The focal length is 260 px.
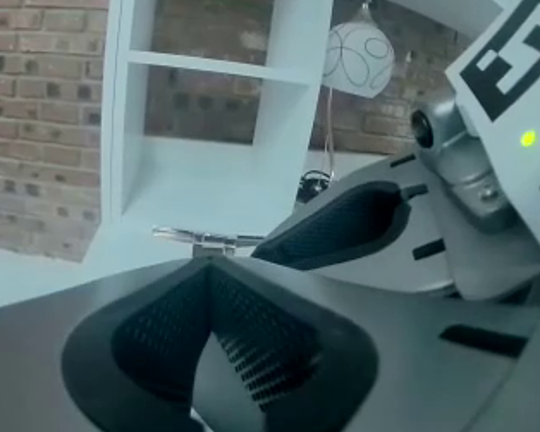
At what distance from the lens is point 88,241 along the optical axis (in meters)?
0.684

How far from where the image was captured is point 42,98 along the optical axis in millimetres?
434

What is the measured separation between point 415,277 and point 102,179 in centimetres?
36.4

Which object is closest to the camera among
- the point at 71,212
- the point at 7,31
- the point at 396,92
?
the point at 7,31

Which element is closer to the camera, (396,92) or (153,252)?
(153,252)

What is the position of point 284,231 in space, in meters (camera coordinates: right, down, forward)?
(0.009, 0.009, 0.160)

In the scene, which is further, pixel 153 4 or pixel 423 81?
pixel 423 81

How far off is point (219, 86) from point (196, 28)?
15.4 cm

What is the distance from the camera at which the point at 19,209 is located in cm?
56.3

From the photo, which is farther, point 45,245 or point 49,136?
point 45,245

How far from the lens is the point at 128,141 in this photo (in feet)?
1.107

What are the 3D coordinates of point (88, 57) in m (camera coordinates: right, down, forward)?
(-0.415, -0.347, 0.424)

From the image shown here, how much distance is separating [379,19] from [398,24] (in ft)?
0.248

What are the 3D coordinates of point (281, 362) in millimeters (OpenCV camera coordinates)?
(5, 47, 85)

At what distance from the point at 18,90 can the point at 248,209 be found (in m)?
0.642

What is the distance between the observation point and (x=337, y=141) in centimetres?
75.7

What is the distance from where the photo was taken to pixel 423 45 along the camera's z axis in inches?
27.05

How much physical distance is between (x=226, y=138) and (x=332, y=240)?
544mm

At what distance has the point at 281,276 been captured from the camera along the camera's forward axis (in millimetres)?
102

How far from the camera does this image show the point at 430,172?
0.120 meters

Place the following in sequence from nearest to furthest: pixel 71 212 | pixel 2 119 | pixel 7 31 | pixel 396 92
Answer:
pixel 7 31 < pixel 2 119 < pixel 71 212 < pixel 396 92

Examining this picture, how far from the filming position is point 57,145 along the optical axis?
509 mm
